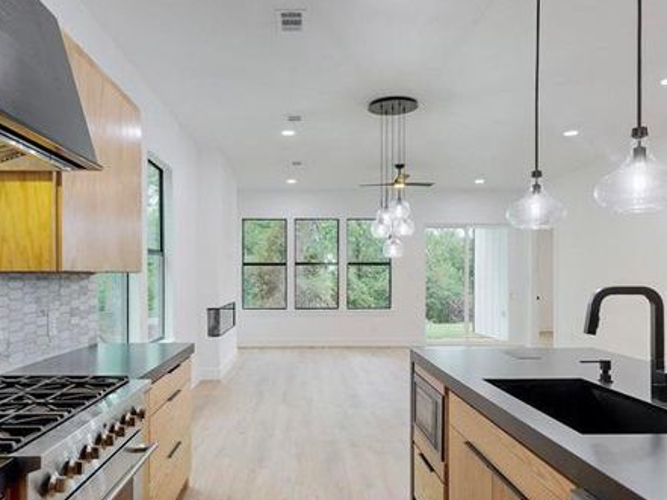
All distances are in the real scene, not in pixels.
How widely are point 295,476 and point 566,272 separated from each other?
6520 mm

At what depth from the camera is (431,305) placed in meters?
10.7

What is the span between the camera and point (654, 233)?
6.82 metres

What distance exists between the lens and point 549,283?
39.7 ft

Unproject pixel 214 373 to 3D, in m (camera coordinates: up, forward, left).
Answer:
(-1.53, 6.75, 1.48)

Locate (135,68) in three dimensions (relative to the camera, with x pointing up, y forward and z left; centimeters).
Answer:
(134, 416, 148)

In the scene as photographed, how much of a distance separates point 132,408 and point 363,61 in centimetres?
299

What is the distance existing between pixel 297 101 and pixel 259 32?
1.46m

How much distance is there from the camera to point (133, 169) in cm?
310

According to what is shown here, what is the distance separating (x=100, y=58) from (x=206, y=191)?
3583 millimetres

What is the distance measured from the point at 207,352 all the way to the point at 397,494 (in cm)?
388

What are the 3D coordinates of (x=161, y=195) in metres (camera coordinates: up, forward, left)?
(0.52, 5.39, 1.68)

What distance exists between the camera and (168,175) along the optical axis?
542 cm

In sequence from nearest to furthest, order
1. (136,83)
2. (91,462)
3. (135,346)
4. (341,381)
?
1. (91,462)
2. (135,346)
3. (136,83)
4. (341,381)

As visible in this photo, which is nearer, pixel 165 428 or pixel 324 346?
pixel 165 428

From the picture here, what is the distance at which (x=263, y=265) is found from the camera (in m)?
9.85

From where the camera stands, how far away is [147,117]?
451cm

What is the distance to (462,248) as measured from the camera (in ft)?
35.2

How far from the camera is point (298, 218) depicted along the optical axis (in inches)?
390

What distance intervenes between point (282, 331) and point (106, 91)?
294 inches

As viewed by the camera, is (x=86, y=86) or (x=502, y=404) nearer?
(x=502, y=404)

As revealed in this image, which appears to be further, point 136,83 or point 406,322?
point 406,322

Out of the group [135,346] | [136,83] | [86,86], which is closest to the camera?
[86,86]
